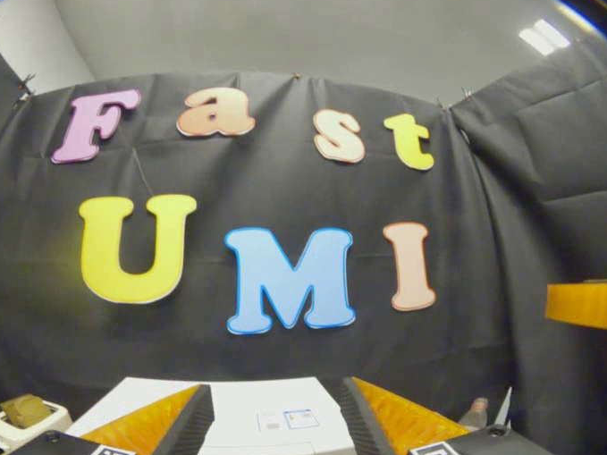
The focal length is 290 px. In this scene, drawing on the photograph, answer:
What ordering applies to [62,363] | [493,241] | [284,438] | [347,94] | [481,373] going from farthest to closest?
[347,94] > [493,241] > [481,373] > [62,363] > [284,438]

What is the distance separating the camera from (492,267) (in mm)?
869

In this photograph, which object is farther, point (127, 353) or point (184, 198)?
point (184, 198)

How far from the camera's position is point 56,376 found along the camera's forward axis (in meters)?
0.435

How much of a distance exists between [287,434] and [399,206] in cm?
83.2

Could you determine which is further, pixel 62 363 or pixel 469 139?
pixel 469 139

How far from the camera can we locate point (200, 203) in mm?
759

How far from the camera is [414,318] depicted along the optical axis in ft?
2.667

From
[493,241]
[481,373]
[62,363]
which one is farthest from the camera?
[493,241]

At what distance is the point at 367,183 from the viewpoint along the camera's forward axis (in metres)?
0.932

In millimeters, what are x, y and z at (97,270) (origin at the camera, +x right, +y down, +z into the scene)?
(-532, 113, 595)

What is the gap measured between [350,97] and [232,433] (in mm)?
1261

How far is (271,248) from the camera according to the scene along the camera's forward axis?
0.769 metres

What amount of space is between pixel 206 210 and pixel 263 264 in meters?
0.233

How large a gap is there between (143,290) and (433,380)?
935 millimetres

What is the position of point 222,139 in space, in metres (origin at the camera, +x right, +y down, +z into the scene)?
(-0.248, -0.324, 0.841)

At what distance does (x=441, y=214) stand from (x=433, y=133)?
0.470 m

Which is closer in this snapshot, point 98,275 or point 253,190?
point 98,275

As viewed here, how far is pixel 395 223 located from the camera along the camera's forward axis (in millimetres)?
902

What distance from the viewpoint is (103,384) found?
487mm

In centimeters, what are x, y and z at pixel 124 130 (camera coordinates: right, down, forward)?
(-56.6, -38.0, 75.3)

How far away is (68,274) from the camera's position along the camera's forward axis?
1.824 feet

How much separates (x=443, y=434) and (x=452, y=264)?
0.960 metres
